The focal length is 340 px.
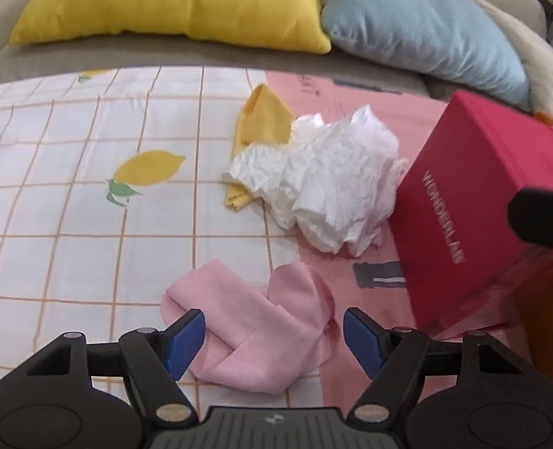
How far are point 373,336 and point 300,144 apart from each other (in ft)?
0.547

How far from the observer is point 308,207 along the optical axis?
0.202m

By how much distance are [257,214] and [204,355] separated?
10.7 centimetres

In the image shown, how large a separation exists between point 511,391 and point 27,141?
352 millimetres

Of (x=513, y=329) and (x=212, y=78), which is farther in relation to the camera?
(x=212, y=78)

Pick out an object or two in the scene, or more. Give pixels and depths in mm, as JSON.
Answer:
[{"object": "blue pillow", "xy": [418, 19], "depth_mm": 371}, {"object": "yellow cloth", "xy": [259, 122], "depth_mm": 263}, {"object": "crumpled pink cloth", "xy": [268, 331], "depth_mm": 175}, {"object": "red box", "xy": [475, 213], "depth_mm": 161}, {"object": "lemon-print tablecloth", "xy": [46, 185], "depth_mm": 218}, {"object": "crumpled white cloth", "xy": [327, 177], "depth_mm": 211}]

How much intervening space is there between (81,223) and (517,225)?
0.800 ft

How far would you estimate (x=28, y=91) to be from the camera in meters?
0.279

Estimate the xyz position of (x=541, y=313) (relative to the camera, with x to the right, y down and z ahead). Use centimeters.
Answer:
(21.9, 7.1, 20.7)

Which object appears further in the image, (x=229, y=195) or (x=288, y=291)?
(x=229, y=195)

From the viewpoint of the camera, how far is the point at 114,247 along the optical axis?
20.2 cm

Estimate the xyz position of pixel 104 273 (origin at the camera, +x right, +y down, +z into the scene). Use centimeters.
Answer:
(-10.8, 3.0, 19.1)

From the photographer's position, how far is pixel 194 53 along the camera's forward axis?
36.8 centimetres

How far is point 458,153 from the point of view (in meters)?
0.174

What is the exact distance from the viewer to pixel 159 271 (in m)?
0.200

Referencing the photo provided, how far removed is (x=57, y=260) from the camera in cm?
18.7

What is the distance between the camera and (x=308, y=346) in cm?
17.2
